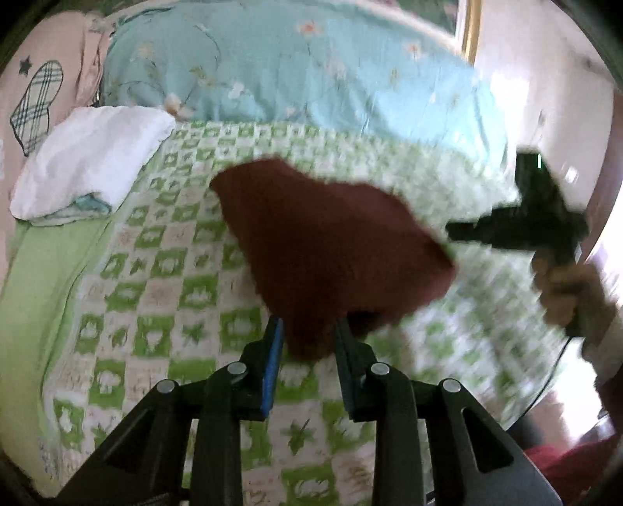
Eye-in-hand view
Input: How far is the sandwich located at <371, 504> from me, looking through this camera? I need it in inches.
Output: I don't see the sandwich anywhere in the frame.
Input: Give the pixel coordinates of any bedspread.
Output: <164, 280>
